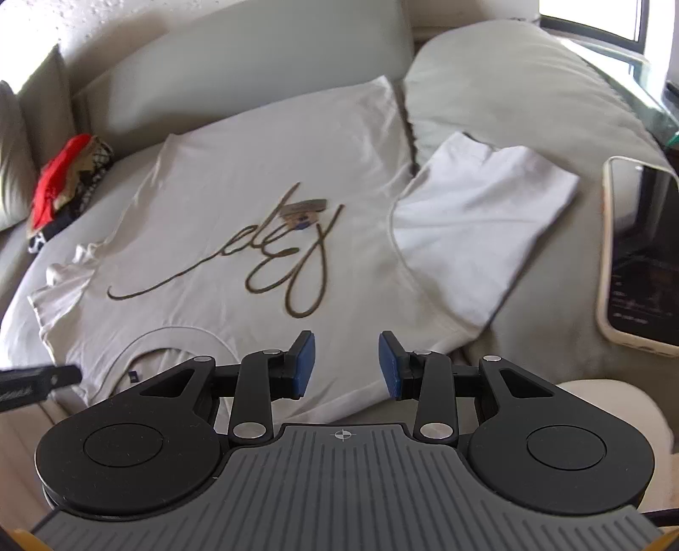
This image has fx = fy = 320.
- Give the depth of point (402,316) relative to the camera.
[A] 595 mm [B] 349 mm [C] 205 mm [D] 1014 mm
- [C]
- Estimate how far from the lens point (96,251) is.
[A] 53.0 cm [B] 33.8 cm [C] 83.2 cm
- [B]
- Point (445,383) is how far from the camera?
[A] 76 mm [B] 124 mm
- [A]
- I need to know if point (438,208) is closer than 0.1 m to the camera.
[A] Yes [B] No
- [B]
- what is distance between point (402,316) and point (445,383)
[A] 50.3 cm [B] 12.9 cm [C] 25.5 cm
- [B]
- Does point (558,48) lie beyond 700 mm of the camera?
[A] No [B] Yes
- [A]
